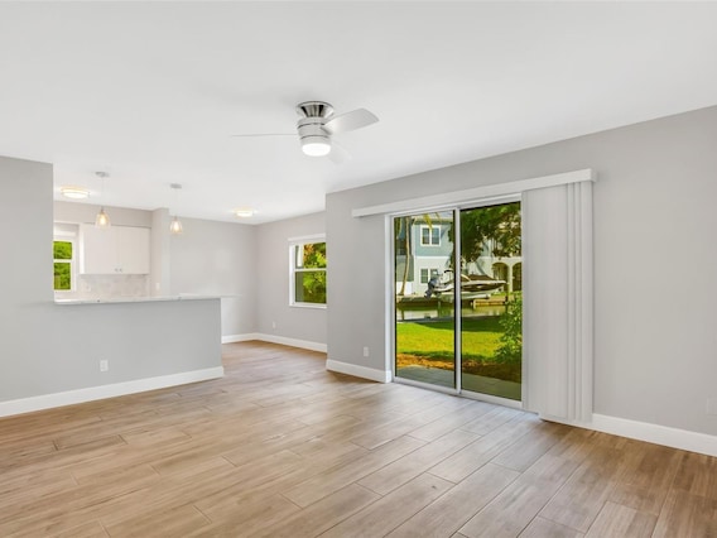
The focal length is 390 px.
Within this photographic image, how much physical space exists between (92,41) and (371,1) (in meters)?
1.49

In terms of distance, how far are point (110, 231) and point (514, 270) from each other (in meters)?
6.54

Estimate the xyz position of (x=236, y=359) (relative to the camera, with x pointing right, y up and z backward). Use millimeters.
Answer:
(-2027, -1502, -6492)

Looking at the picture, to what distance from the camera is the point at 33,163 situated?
408 centimetres

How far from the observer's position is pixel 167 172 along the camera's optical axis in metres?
4.60

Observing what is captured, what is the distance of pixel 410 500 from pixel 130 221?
22.4 feet

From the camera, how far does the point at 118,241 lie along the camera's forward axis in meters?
6.84

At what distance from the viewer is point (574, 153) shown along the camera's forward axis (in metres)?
3.47

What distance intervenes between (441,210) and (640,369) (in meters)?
2.48

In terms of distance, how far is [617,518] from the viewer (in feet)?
6.99

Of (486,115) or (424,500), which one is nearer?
(424,500)

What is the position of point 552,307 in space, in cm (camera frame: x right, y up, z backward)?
(178, -35, -355)

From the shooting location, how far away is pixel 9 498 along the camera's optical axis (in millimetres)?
2418

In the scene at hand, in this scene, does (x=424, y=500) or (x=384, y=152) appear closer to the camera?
(x=424, y=500)

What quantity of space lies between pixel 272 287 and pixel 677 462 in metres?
7.04

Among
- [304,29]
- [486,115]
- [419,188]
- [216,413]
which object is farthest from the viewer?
[419,188]

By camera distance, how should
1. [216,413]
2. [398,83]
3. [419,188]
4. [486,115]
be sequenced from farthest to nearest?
[419,188], [216,413], [486,115], [398,83]

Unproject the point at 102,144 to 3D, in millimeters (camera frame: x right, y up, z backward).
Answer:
(-2371, 1154, -3633)

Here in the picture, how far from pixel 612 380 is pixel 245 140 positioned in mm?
3829

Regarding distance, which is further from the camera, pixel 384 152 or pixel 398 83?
pixel 384 152

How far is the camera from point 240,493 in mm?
2430

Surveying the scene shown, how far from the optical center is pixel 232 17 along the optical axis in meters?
1.88

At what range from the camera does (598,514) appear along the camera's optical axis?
2.17 m
